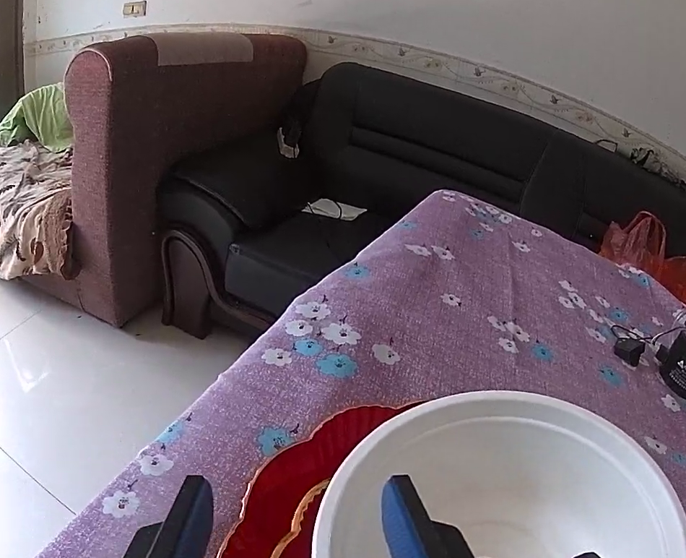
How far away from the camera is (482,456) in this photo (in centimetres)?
17.7

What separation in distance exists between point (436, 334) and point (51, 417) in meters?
1.162

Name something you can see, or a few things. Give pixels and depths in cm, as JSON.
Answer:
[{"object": "large white bowl", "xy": [516, 504], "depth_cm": 17.3}]

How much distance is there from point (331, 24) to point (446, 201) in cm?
139.0

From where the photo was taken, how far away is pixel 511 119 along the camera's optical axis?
139.7cm

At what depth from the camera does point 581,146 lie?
133.3 cm

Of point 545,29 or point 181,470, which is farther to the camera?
point 545,29

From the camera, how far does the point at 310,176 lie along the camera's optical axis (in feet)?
4.870

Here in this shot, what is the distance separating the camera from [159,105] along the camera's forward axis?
1.083 meters

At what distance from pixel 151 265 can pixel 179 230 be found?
0.183m

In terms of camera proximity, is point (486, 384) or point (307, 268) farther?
point (307, 268)

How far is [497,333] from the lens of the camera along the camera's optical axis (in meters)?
0.379

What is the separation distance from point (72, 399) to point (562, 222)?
159.8cm

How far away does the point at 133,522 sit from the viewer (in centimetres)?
17.0

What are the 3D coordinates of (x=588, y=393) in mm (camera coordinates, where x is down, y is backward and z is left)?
(89, -339, -219)

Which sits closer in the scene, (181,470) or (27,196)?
(181,470)

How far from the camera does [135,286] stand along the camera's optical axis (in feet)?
4.311

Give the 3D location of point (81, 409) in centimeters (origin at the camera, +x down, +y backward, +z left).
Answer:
(34.6, -106.8, 74.6)
